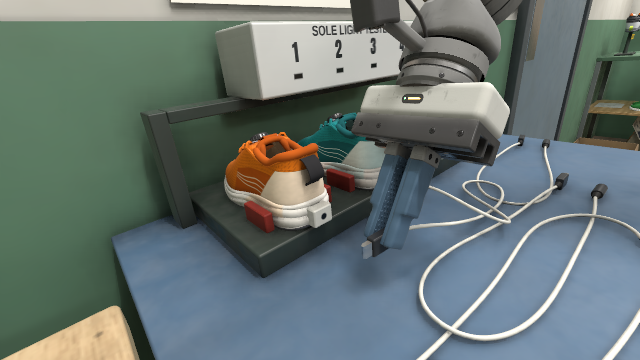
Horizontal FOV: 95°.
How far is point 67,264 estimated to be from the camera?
1.191 feet

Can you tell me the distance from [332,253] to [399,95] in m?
0.172

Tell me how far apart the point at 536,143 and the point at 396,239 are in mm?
512

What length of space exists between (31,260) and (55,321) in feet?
0.296

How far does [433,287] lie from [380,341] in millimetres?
74

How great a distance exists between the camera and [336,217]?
0.332 meters

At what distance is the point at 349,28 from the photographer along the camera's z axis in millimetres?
413

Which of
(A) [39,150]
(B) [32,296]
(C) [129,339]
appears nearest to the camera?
(C) [129,339]

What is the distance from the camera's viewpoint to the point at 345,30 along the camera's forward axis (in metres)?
0.409

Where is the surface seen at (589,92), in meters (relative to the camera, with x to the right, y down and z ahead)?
(2.093, -0.680, 2.277)

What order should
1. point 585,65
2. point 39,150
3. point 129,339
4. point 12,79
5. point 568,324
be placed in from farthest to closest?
1. point 585,65
2. point 39,150
3. point 12,79
4. point 129,339
5. point 568,324

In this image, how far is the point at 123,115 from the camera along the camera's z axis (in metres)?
0.363

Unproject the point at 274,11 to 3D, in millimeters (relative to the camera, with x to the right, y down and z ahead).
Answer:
(-71, -265, 461)

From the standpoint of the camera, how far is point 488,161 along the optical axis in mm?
216

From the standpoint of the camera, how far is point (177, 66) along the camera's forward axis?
388mm

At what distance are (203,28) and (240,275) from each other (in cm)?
32.8

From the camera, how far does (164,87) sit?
0.385 m

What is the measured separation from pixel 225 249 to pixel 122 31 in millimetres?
281

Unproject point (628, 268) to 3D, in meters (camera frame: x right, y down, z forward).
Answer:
(0.272, 0.078, 0.258)

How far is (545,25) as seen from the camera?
1227mm

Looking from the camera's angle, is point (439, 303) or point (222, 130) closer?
point (439, 303)

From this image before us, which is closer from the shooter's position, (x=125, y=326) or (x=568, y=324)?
(x=568, y=324)

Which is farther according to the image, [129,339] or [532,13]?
[532,13]
